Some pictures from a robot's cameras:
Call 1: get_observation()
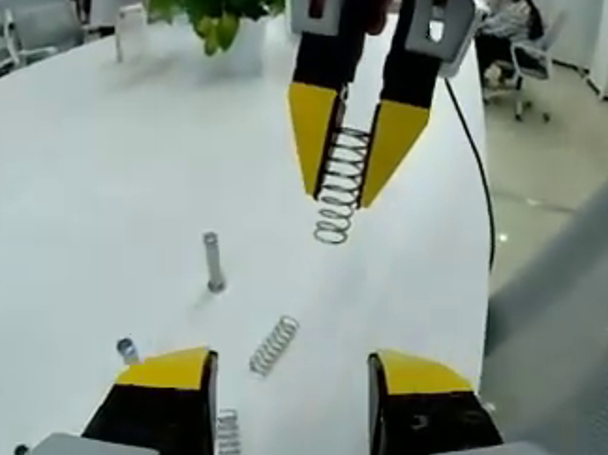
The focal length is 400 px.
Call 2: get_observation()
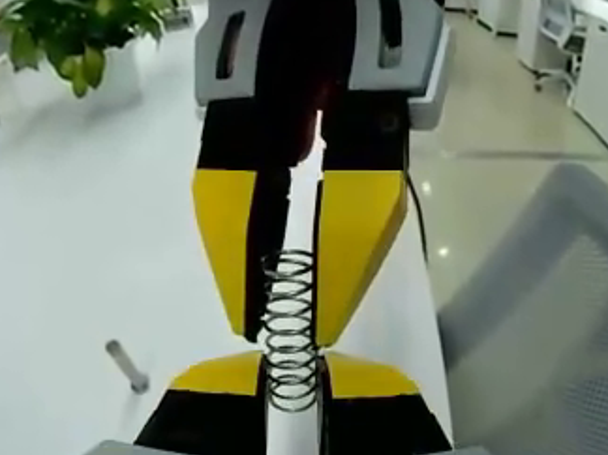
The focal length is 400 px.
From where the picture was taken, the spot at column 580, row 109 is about 2.124 m away.
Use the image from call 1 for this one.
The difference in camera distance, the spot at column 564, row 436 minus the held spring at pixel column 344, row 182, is 0.053 m.
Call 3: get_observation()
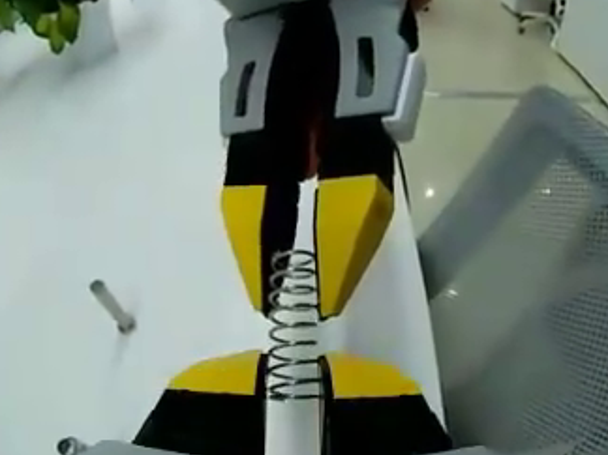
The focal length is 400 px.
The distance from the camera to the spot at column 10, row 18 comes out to 0.528 m.
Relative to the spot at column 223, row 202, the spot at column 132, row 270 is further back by 0.175 m.
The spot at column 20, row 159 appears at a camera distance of 0.442 m.
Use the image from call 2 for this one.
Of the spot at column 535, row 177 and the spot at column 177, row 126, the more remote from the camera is the spot at column 535, row 177.
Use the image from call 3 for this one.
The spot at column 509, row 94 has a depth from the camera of 1.865 m.
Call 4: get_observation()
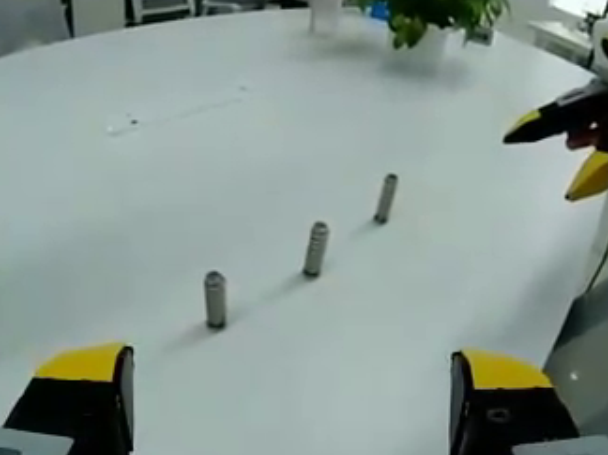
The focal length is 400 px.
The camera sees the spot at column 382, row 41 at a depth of 1.063 m.
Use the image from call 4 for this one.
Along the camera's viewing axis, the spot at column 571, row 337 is 0.347 m out.
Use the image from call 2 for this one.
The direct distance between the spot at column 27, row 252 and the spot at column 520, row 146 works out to 2.252 m.
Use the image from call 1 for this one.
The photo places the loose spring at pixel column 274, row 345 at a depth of 0.288 m.
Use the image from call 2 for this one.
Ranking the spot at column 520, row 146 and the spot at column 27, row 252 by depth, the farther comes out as the spot at column 520, row 146.
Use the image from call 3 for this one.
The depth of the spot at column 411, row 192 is 1.448 m.
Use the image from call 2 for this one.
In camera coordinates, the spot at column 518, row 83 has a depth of 2.699 m.
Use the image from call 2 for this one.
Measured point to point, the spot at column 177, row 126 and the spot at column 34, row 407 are 0.483 m apart.
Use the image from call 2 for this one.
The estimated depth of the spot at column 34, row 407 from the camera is 0.248 m.
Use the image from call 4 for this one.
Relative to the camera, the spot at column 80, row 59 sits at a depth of 0.739 m.
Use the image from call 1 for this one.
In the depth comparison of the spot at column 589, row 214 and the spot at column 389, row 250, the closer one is the spot at column 589, row 214.
